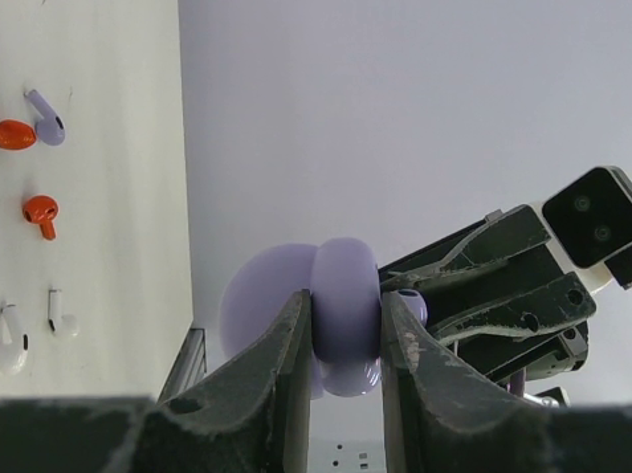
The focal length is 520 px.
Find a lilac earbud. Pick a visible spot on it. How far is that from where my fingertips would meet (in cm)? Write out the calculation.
Where the fingertips would meet: pixel (345, 299), depth ≈ 14.9 cm
Lilac earbud: pixel (49, 126), depth ≈ 28.0 cm
Forward = object depth - fingertip depth = 28.0 - 14.9 = 13.1 cm
Right of the fingertips ≈ -16.4 cm
Down from the fingertips ≈ -7.7 cm
Total distance = sqrt(forward^2 + right^2 + down^2) = sqrt(13.1^2 + (-16.4)^2 + (-7.7)^2) = 22.4 cm
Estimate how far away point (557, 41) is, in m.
0.778
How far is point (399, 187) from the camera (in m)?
0.808
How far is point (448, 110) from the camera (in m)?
0.787
